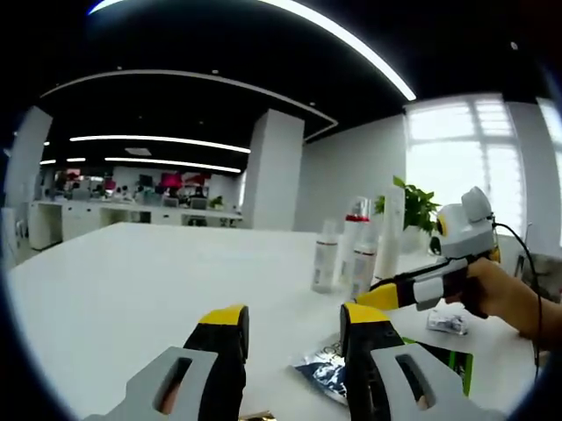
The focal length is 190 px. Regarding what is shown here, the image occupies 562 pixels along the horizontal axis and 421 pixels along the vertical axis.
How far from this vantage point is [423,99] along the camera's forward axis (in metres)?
1.677

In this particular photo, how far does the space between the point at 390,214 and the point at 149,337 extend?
34.6cm

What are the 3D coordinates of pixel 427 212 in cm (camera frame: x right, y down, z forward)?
(68.3, -3.7, 74.3)

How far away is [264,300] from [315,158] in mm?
3480

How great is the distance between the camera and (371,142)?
2459mm

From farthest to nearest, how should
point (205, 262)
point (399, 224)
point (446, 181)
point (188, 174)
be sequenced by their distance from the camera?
point (188, 174) → point (446, 181) → point (205, 262) → point (399, 224)

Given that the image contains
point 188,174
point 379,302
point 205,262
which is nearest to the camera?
point 379,302

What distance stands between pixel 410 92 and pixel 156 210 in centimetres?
348.6

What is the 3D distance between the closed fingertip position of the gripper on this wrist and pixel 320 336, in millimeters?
88

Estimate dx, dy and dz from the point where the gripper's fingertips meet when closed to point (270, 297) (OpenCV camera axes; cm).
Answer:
(-2.4, 6.1, 12.6)

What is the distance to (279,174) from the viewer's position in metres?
2.877

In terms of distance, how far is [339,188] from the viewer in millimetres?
2916

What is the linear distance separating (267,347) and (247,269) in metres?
0.228

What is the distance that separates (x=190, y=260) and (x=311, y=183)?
3269mm

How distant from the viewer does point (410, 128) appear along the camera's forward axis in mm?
1928

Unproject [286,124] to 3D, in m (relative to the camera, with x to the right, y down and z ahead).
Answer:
(-0.051, -1.599, 2.814)

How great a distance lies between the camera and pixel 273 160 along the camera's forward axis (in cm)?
280.4

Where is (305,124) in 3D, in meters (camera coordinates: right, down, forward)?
(0.294, -1.823, 3.238)

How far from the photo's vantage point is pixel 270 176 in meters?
2.812

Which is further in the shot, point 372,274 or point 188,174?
point 188,174

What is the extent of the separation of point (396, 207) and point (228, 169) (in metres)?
4.990

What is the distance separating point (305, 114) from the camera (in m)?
2.846

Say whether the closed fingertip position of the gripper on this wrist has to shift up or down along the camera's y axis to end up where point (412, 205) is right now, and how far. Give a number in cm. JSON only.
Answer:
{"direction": "up", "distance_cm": 12.1}

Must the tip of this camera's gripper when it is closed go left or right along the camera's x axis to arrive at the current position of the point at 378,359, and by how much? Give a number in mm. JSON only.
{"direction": "right", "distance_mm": 36}

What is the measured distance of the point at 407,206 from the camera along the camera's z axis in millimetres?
785

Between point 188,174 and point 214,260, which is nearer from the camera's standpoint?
point 214,260

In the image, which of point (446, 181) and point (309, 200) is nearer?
point (446, 181)
